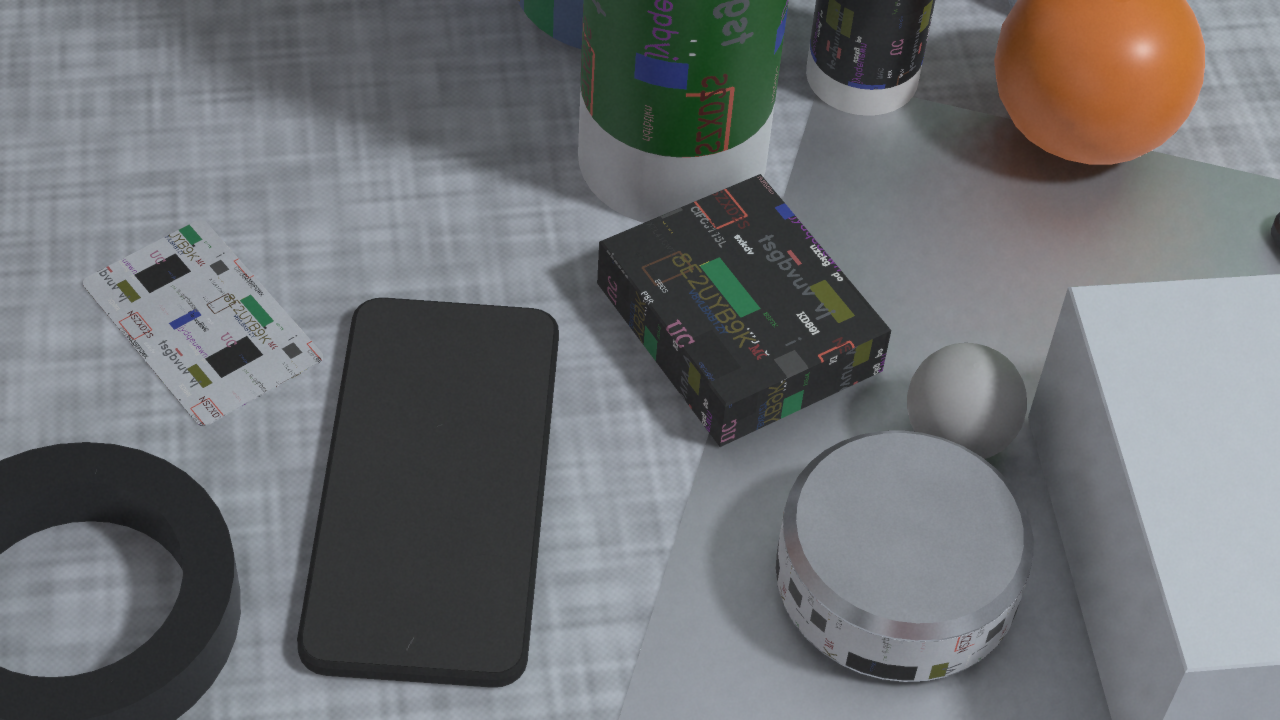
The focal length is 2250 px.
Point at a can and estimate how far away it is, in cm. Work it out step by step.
Pixel: (903, 555)
Edge pixels: (782, 523), (1024, 588)
Size in pixels = √((1024 − 782)² + (588 − 523)²) = 251 px
Physical size ≈ 8.3 cm
Distance = focal length × physical size / size in pixels = 2250 × 8.3 / 251 = 74.4 cm
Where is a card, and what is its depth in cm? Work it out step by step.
Pixel: (202, 322)
Edge pixels: (149, 364), (254, 277)
Size in pixels = √((254 − 149)² + (364 − 277)²) = 136 px
Physical size ≈ 5.4 cm
Distance = focal length × physical size / size in pixels = 2250 × 5.4 / 136 = 89.3 cm
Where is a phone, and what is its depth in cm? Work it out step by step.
Pixel: (432, 495)
Edge pixels: (324, 481), (542, 502)
Size in pixels = √((542 − 324)² + (502 − 481)²) = 219 px
Physical size ≈ 7.7 cm
Distance = focal length × physical size / size in pixels = 2250 × 7.7 / 219 = 79.1 cm
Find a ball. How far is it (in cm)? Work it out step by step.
Pixel: (968, 398)
Edge pixels: (914, 374), (1024, 417)
Size in pixels = √((1024 − 914)² + (417 − 374)²) = 118 px
Physical size ≈ 4.1 cm
Distance = focal length × physical size / size in pixels = 2250 × 4.1 / 118 = 78.2 cm
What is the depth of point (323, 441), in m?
0.810
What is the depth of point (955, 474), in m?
0.770
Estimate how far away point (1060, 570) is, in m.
0.790
